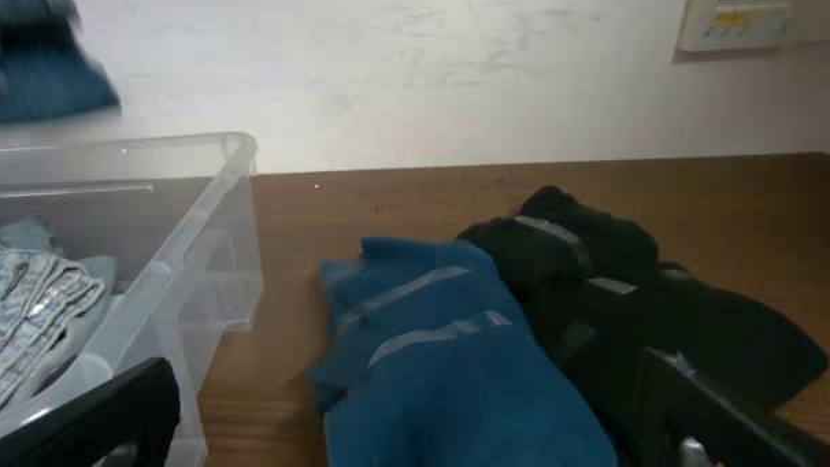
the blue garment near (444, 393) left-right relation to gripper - right
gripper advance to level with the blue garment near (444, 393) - 8 cm
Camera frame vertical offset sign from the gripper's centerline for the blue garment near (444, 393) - down
